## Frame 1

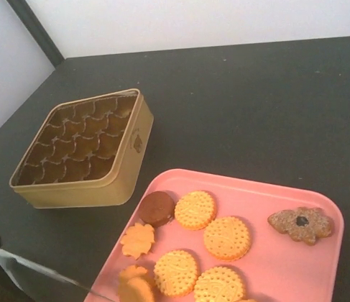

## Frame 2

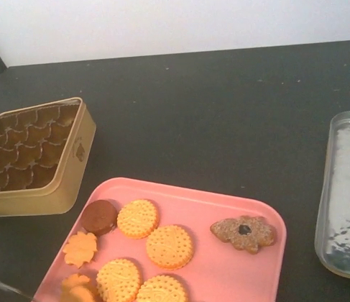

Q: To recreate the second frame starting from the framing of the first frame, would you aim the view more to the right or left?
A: Right
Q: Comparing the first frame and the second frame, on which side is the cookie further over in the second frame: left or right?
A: Left
